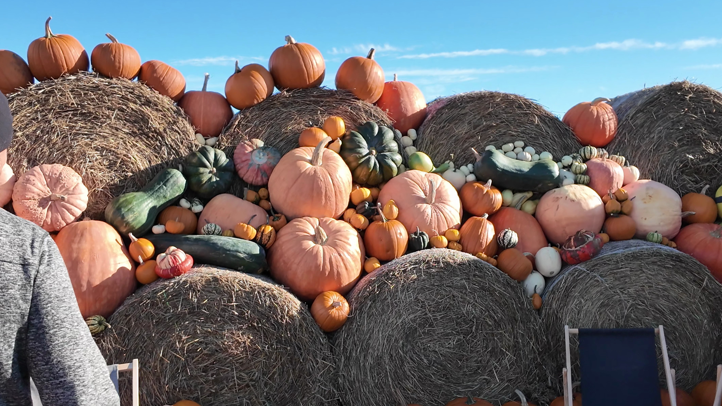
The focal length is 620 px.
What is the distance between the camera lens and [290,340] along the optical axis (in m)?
4.23

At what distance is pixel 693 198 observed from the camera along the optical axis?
590 cm

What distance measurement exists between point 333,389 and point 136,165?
2382mm

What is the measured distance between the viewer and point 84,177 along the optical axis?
16.0 feet

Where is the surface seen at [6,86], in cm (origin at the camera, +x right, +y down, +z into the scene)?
(-279, -91, 505)

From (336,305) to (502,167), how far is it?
2158 mm

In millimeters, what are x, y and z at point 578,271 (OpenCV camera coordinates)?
(1729, 544, 4846)

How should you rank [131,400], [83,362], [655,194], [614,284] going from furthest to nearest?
[655,194] → [614,284] → [131,400] → [83,362]

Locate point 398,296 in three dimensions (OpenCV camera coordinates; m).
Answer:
(0.27, 0.68, 4.42)

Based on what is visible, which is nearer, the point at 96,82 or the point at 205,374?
the point at 205,374

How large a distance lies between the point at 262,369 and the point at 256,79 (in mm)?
2750

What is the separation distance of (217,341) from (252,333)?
0.23 m

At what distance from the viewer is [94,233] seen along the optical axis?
4.36m

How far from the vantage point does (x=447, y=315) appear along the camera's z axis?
4505 mm

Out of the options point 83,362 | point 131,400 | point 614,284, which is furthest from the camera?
point 614,284

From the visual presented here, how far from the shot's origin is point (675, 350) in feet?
15.4

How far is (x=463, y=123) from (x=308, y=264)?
2480mm

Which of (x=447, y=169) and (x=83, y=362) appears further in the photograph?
(x=447, y=169)

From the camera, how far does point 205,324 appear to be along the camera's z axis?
411 cm

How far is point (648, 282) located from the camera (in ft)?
15.5

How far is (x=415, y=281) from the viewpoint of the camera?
4.47 m

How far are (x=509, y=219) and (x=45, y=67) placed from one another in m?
4.03

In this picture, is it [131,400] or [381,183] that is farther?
[381,183]
